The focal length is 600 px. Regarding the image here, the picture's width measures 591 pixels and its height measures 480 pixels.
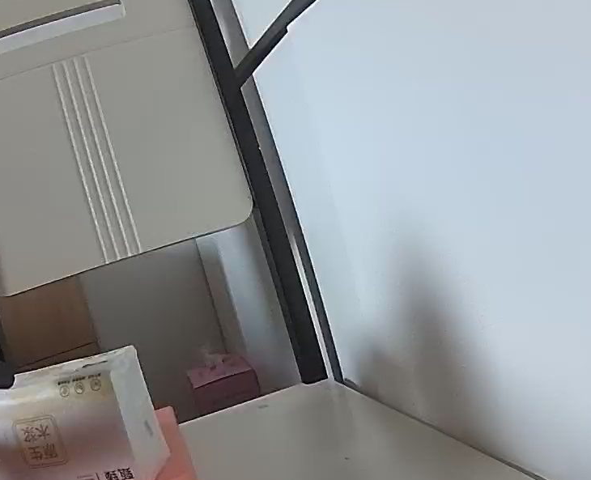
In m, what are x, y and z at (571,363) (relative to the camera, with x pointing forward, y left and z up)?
(0.269, -0.135, -0.055)

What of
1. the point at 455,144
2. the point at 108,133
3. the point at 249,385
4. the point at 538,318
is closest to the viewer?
the point at 538,318

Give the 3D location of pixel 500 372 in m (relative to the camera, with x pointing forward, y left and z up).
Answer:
(0.331, -0.120, -0.073)

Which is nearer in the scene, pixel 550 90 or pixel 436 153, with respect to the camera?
pixel 550 90

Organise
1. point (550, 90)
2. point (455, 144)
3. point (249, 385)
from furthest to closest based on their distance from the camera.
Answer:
point (249, 385), point (455, 144), point (550, 90)

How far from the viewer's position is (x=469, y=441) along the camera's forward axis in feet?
1.231

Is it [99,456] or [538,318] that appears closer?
[538,318]

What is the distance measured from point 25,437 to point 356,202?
0.962ft

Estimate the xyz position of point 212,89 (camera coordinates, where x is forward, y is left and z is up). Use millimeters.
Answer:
(620, 84, 160)

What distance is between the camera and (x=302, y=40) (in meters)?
0.470

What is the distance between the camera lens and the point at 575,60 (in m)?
0.224

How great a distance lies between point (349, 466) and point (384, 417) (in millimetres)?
78

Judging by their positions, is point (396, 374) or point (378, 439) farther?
point (396, 374)

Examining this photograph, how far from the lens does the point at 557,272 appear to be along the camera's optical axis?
0.882 feet

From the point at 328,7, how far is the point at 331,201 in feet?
0.546

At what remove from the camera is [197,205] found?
60.2 centimetres

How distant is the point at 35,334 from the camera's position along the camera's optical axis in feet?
3.192

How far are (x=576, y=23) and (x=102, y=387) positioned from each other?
12.54 inches

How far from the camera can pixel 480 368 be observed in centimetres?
34.9

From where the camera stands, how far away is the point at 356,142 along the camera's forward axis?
0.436 metres

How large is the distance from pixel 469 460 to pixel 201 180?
1.256ft

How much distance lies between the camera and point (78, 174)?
1.887 feet

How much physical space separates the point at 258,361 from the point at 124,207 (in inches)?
24.08
